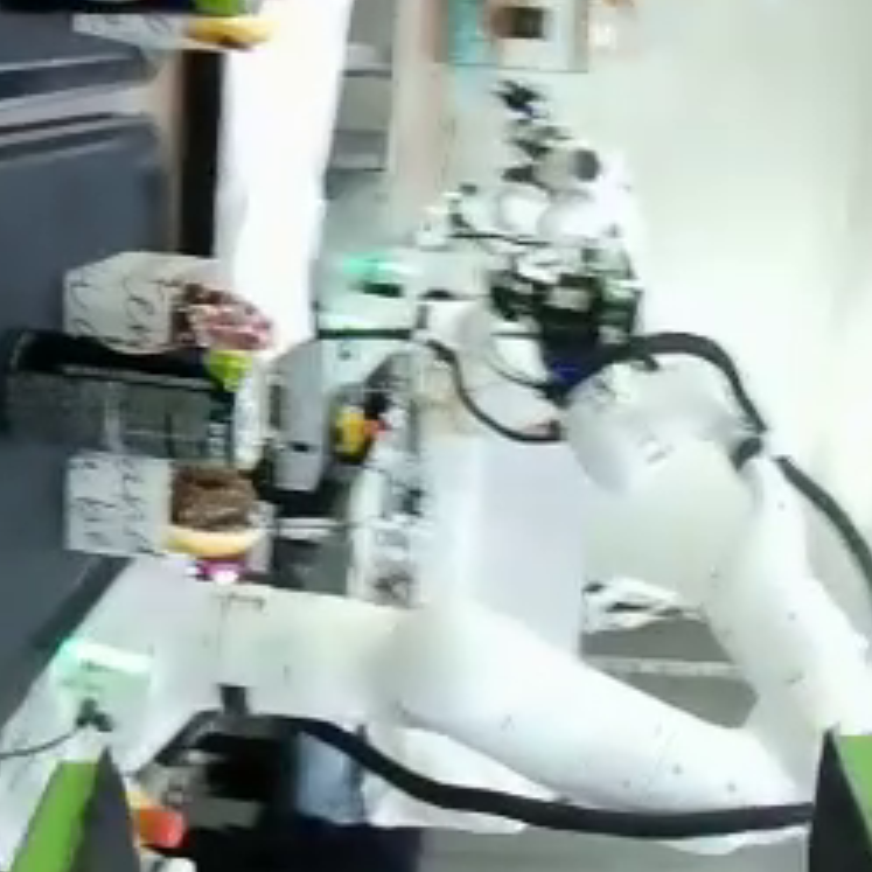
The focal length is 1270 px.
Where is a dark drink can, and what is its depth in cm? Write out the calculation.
Pixel: (190, 404)
Edge pixels: (126, 452), (137, 358)
Apparent size = √((137 - 126)² + (452 - 358)²) = 95 px
Real size ≈ 4.3 cm
Distance from the camera = focal length · real size / apparent size = 1270 · 4.3 / 95 = 57.5 cm
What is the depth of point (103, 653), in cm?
103.0
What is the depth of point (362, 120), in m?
2.103
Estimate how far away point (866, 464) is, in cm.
347.9
